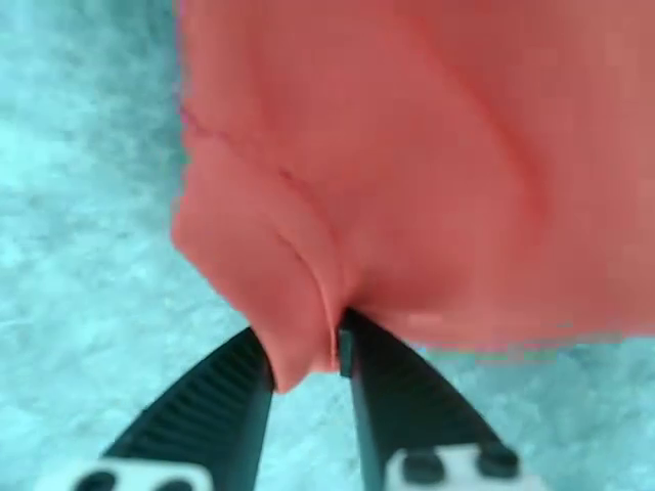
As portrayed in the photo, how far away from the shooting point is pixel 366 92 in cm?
9.8

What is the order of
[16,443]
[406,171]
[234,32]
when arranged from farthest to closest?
[16,443], [406,171], [234,32]

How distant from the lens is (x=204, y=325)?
129 millimetres

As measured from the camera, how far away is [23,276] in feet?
0.375

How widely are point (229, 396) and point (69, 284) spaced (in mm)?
54

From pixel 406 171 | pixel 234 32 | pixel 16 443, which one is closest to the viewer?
pixel 234 32

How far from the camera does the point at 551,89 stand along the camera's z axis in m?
0.103

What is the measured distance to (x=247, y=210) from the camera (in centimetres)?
11.1

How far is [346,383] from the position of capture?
148 millimetres

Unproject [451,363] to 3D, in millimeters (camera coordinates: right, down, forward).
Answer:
(40, 37, 146)

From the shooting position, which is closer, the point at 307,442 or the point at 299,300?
the point at 299,300

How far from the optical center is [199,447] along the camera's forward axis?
3.23 inches

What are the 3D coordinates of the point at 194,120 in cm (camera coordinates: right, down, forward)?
(-2.7, -2.7, 9.7)

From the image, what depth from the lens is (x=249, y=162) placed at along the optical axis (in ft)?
0.343

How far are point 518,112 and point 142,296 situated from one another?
103 mm

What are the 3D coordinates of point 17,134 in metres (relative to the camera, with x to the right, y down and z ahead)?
(-0.064, -0.023, 0.096)

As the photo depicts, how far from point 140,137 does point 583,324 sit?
0.423 feet

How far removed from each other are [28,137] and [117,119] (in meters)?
0.019

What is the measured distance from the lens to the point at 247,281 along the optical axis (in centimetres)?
11.8

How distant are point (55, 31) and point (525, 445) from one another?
0.195 meters

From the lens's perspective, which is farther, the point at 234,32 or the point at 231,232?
the point at 231,232

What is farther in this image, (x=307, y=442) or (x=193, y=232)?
(x=307, y=442)
